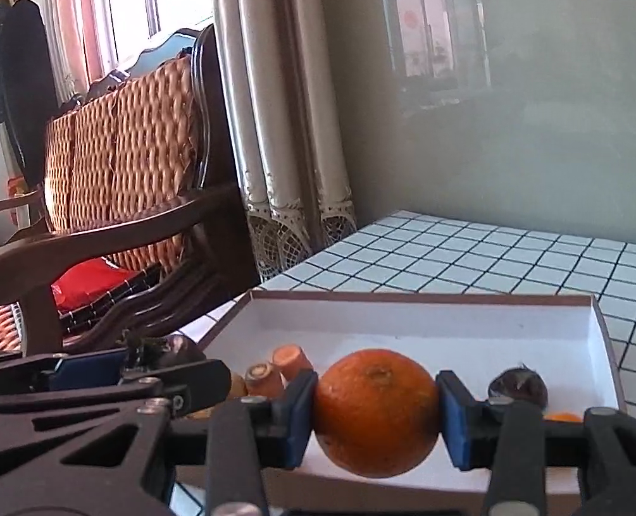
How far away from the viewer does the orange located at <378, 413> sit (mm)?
Approx. 111 millimeters
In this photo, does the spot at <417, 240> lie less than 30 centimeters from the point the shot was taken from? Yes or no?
No
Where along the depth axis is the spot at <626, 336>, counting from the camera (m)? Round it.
Approx. 0.36 meters
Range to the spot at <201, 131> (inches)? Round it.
Approx. 35 inches
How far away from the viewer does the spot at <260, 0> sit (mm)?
Approx. 681 millimeters
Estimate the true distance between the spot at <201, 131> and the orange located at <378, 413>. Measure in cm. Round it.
Approx. 87 centimeters
